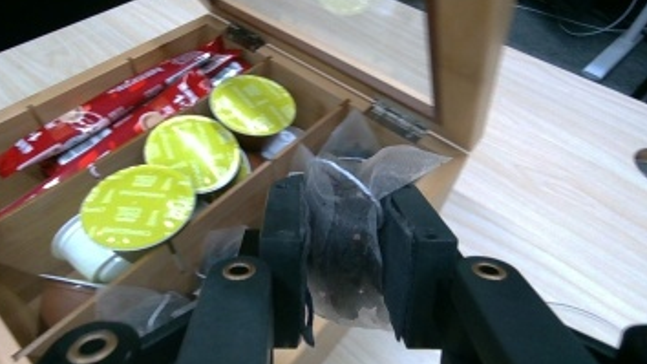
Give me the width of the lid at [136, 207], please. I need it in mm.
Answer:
Roughly 52 millimetres
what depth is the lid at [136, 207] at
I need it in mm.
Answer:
Roughly 188 millimetres
